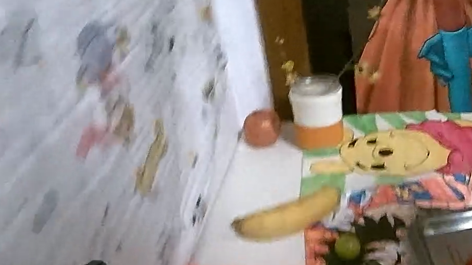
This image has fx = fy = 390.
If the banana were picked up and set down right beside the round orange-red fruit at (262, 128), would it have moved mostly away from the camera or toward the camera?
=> Away from the camera.
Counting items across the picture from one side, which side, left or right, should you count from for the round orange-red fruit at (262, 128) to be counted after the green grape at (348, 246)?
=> Right.
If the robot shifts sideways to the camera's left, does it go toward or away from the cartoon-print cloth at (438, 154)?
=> Away from.
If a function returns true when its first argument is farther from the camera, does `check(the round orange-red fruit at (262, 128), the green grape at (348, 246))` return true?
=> Yes.
